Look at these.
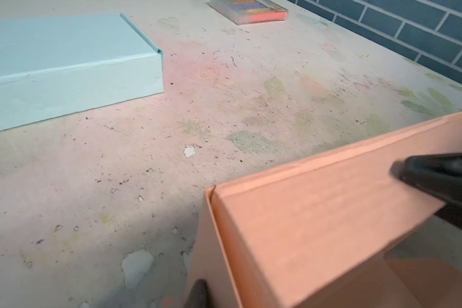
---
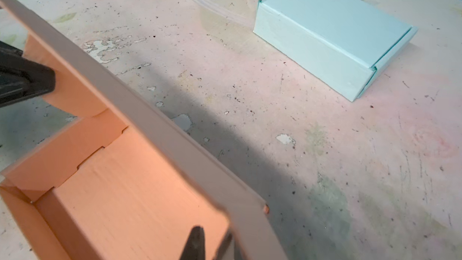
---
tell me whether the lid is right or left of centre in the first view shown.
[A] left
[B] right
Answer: A
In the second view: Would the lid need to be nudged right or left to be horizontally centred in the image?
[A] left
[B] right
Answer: A
